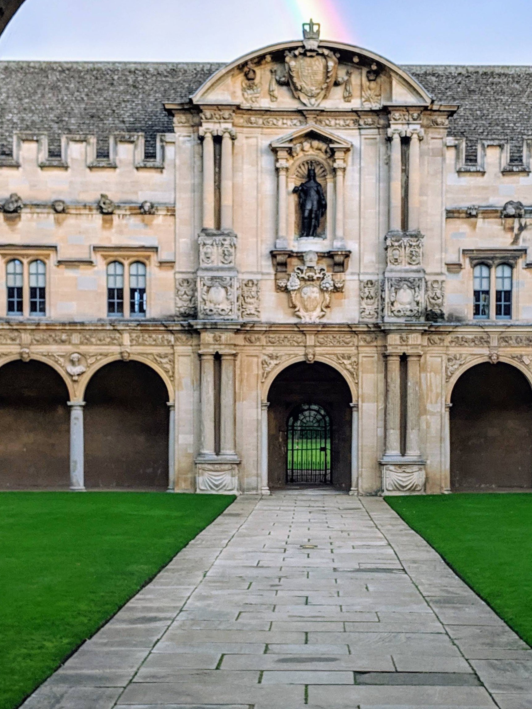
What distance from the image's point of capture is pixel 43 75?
122 ft

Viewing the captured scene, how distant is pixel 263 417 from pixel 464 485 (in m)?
7.54

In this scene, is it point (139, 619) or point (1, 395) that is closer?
point (139, 619)

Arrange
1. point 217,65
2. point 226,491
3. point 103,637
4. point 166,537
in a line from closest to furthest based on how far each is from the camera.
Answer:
1. point 103,637
2. point 166,537
3. point 226,491
4. point 217,65

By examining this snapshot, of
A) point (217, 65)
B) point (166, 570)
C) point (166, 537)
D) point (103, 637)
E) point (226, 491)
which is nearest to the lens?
point (103, 637)

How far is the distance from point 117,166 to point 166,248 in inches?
114

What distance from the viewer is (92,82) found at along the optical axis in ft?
121

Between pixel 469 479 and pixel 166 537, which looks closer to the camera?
pixel 166 537

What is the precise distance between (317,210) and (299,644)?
23502 mm

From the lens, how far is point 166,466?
34.5 meters

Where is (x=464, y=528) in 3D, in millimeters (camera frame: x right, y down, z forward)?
(3978, 3469, 20349)

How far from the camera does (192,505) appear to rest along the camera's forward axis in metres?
26.4

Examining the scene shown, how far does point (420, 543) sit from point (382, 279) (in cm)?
1433

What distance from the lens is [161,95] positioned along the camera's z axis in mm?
36209

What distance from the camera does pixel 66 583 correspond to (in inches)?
509

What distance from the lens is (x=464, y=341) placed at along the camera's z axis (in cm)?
3153

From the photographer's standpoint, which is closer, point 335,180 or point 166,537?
point 166,537

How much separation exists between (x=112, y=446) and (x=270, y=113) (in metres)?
11.9

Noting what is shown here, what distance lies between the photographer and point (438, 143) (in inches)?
1258

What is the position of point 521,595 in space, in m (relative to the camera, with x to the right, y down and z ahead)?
(3.05, 2.88, 12.08)

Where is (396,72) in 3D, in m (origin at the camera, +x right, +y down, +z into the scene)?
(3.89, -8.33, 31.46)

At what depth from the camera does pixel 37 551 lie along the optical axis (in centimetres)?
1626

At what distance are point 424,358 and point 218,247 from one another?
7.03 m
